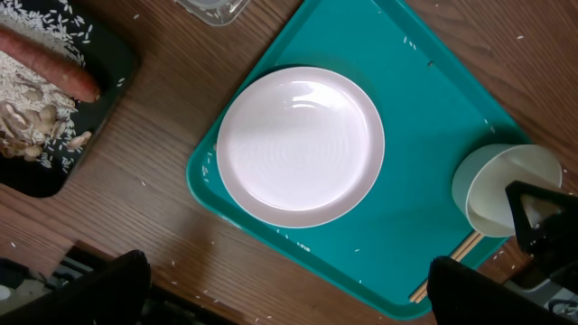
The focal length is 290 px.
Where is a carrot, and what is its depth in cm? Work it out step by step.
Position in the image: (57, 69)
Opposite edges: (40, 75), (55, 53)
Apparent size = √((55 - 40)² + (75 - 53)²) = 27 px
Physical size ≈ 2.4 cm
Distance from the camera = focal length · physical size / apparent size = 290 · 2.4 / 27 = 25.8 cm
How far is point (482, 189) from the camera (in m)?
0.33
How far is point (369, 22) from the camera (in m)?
0.30
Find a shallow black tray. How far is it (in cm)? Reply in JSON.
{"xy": [37, 181], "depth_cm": 31.2}
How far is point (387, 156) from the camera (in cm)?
36.0
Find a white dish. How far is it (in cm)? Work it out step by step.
Position in the image: (302, 140)
Opposite edges: (217, 147), (384, 147)
Apparent size = 384 - 217 = 167 px
Physical size ≈ 19.1 cm
Distance from the camera = focal length · physical size / apparent size = 290 · 19.1 / 167 = 33.2 cm
